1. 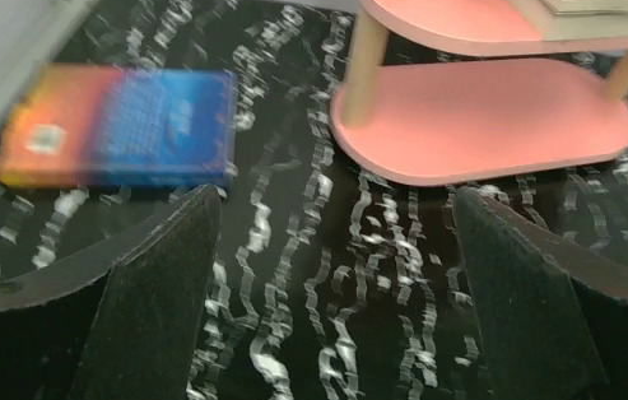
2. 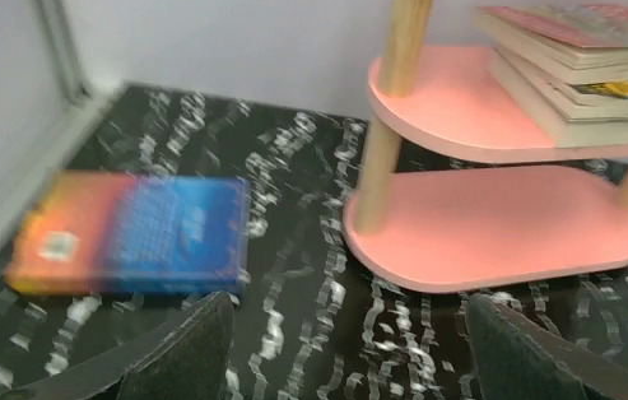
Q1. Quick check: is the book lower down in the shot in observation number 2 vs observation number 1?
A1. yes

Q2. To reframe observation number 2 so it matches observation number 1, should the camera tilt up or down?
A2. down

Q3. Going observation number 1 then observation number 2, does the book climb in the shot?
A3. no

